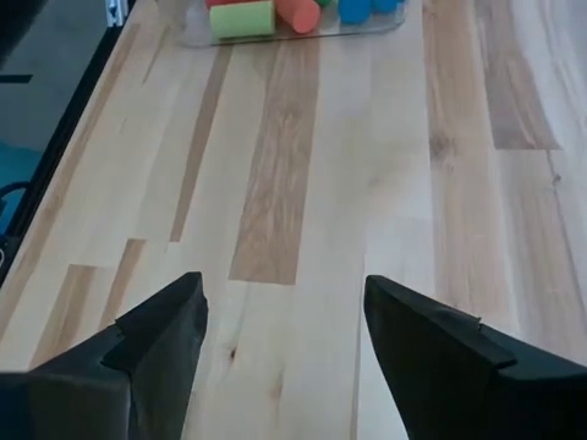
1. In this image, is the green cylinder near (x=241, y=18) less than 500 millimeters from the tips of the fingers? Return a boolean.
True
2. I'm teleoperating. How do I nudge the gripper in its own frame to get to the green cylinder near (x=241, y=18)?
Left 22 millimeters; up 106 millimeters; forward 322 millimeters
